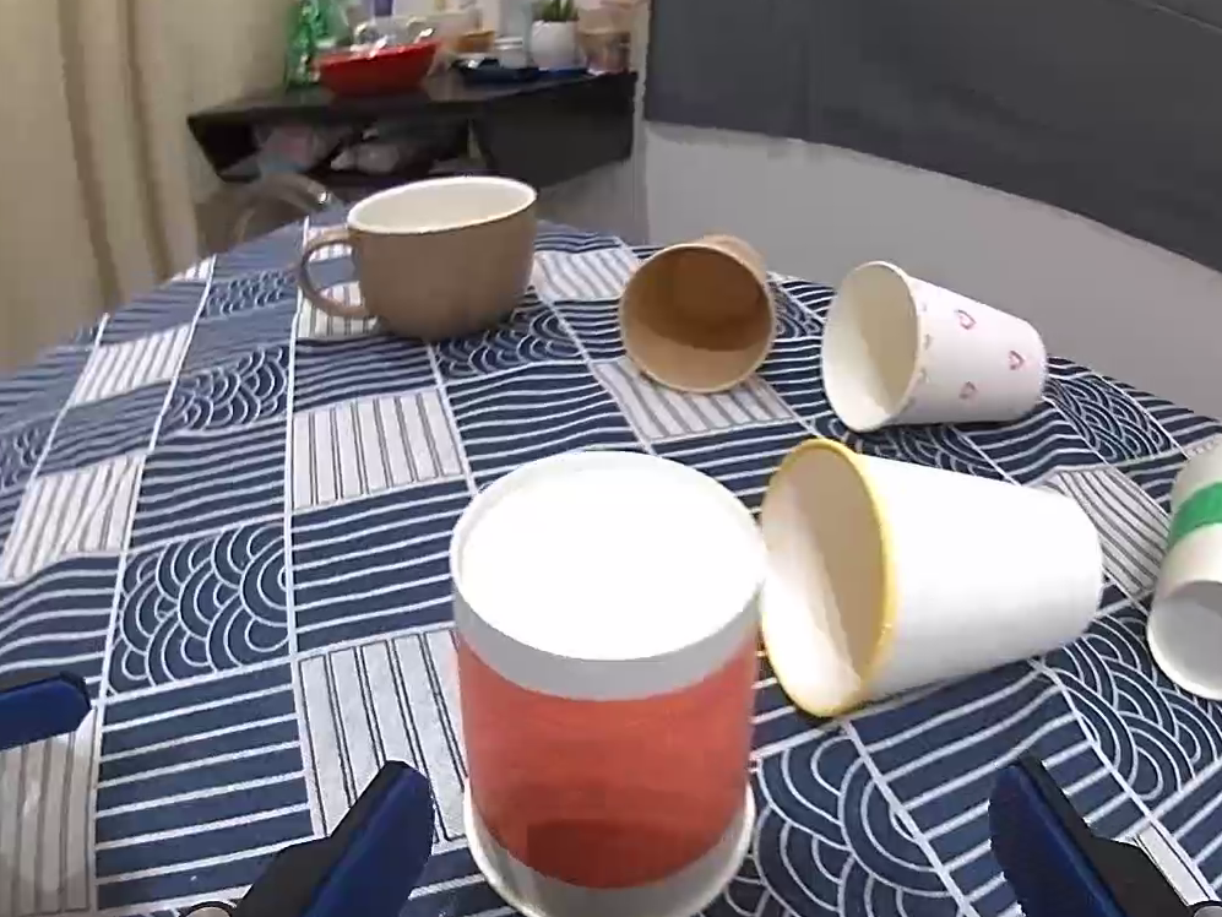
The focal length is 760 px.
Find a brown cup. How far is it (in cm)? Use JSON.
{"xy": [699, 320], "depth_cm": 35.3}
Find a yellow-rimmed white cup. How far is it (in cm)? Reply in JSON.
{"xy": [932, 578], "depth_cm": 17.6}
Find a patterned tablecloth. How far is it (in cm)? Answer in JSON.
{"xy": [239, 535], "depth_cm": 24.7}
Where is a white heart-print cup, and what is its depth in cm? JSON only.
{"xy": [932, 351], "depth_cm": 28.7}
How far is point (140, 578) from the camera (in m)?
0.23
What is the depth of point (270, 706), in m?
0.20
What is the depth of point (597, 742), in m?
0.12
